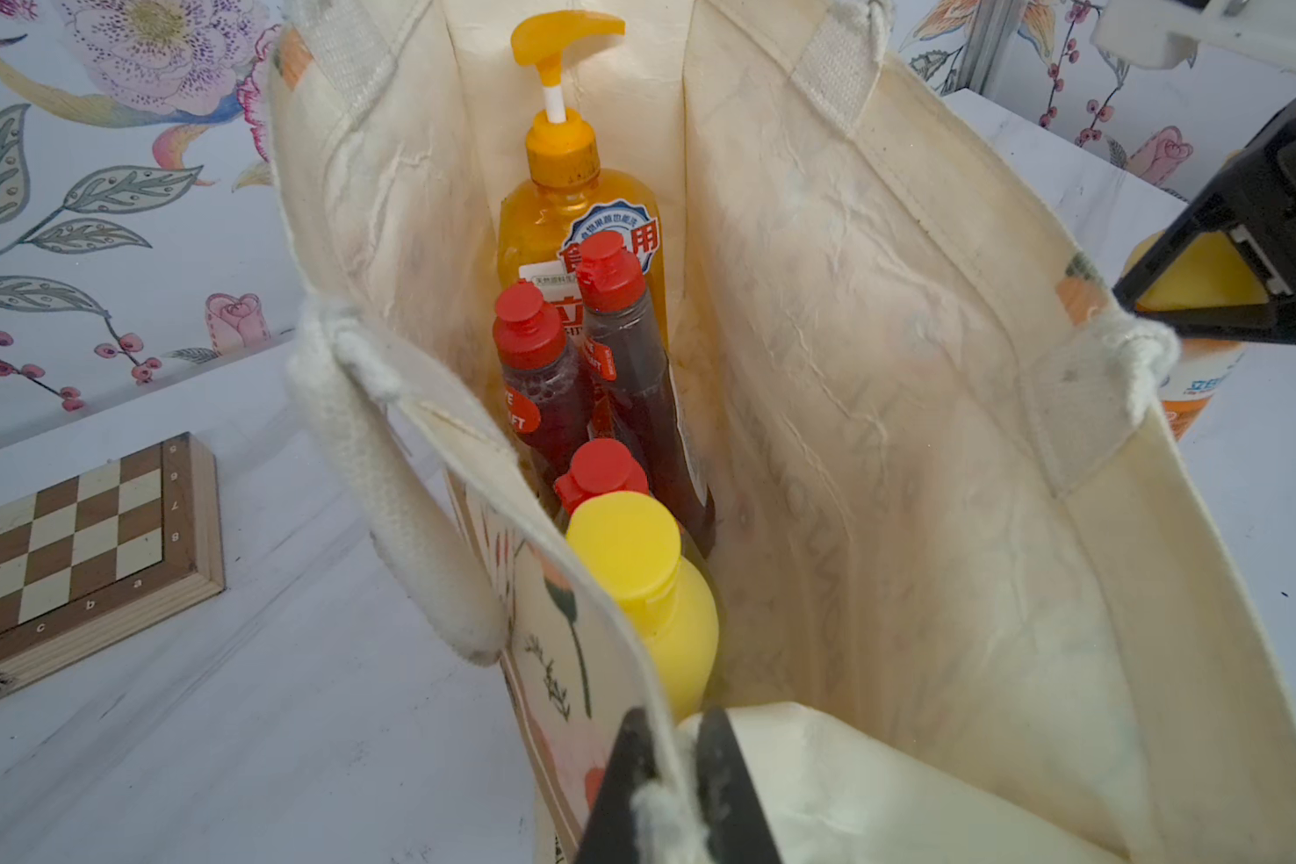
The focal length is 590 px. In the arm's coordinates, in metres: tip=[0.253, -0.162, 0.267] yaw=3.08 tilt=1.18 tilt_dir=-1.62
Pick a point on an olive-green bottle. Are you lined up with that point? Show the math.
Olive-green bottle: pixel (601, 472)
Going straight down, the gripper lands at: (680, 743)
Offset right in the image ~ -0.028 m
Offset up in the image ~ 0.090 m
Image right, in the arm's axes = (cos(yaw), sin(yaw)) = (cos(3.08), sin(3.08)) = (-0.998, 0.062)
Image up, in the arm's axes = (-sin(yaw), cos(yaw)) = (-0.062, -0.998)
Move = offset right * image right + offset up * image up = -0.028 * (-0.998, 0.062) + 0.090 * (-0.062, -0.998) = (0.022, -0.092) m
New position = tip + move = (0.253, -0.162) + (0.022, -0.092) = (0.275, -0.254) m
Length of the move = sqrt(0.022**2 + (-0.092)**2) = 0.095 m
Lined up (within 0.02 m)? 0.095 >= 0.02, so no
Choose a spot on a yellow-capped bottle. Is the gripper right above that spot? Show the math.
Yellow-capped bottle: pixel (637, 571)
Going straight down, the gripper lands at: (680, 743)
Offset right in the image ~ -0.010 m
Offset up in the image ~ 0.038 m
Image right, in the arm's axes = (cos(yaw), sin(yaw)) = (cos(3.08), sin(3.08)) = (-0.998, 0.062)
Image up, in the arm's axes = (-sin(yaw), cos(yaw)) = (-0.062, -0.998)
Move = offset right * image right + offset up * image up = -0.010 * (-0.998, 0.062) + 0.038 * (-0.062, -0.998) = (0.008, -0.039) m
New position = tip + move = (0.253, -0.162) + (0.008, -0.039) = (0.261, -0.201) m
Length of the move = sqrt(0.008**2 + (-0.039)**2) = 0.040 m
Lined up (within 0.02 m)? 0.040 >= 0.02, so no
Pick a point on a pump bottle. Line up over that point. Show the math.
Pump bottle: pixel (565, 198)
Going straight down, the gripper lands at: (680, 743)
Offset right in the image ~ -0.057 m
Offset up in the image ~ 0.238 m
Image right, in the arm's axes = (cos(yaw), sin(yaw)) = (cos(3.08), sin(3.08)) = (-0.998, 0.062)
Image up, in the arm's axes = (-sin(yaw), cos(yaw)) = (-0.062, -0.998)
Move = offset right * image right + offset up * image up = -0.057 * (-0.998, 0.062) + 0.238 * (-0.062, -0.998) = (0.042, -0.241) m
New position = tip + move = (0.253, -0.162) + (0.042, -0.241) = (0.295, -0.403) m
Length of the move = sqrt(0.042**2 + (-0.241)**2) = 0.245 m
Lined up before moving (within 0.02 m)? 0.245 >= 0.02, so no
